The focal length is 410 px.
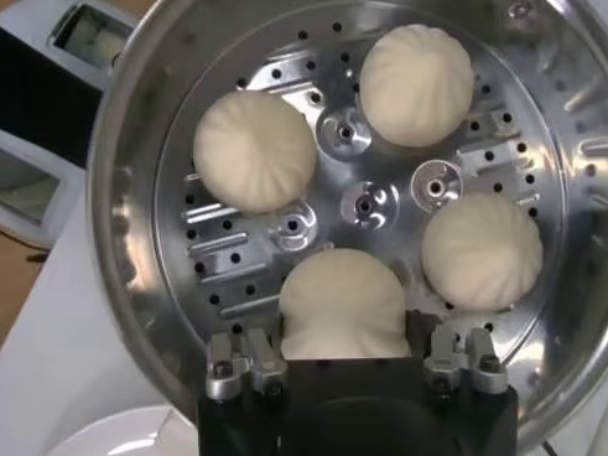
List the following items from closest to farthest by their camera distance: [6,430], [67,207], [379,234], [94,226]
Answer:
[94,226], [379,234], [6,430], [67,207]

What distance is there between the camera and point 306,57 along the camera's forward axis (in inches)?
11.36

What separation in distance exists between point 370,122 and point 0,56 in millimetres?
774

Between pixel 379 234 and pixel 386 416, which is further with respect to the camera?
pixel 379 234

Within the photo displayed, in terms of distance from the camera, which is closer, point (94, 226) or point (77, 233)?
point (94, 226)

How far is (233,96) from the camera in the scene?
248mm

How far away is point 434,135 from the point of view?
0.830ft

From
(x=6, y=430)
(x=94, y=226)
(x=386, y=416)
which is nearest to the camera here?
(x=386, y=416)

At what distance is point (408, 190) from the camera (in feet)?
0.893

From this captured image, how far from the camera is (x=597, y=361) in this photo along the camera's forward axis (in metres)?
0.194

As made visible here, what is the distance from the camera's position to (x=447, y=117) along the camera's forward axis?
247 mm

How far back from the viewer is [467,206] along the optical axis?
244 mm

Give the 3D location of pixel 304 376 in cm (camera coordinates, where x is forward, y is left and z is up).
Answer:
(15.0, 0.0, -5.4)

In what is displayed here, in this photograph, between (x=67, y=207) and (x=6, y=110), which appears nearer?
(x=6, y=110)

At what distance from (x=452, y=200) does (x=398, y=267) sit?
57mm

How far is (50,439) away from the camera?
42.3 cm

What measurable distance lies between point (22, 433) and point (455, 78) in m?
0.504

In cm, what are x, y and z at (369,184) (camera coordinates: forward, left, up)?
(27.5, -4.5, 2.9)

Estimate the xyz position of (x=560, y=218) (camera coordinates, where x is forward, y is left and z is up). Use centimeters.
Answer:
(25.9, -17.0, 0.6)

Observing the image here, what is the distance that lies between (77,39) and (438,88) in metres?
1.114

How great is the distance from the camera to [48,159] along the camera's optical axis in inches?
38.37

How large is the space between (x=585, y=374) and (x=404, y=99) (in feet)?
0.586

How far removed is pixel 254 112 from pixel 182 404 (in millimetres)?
159
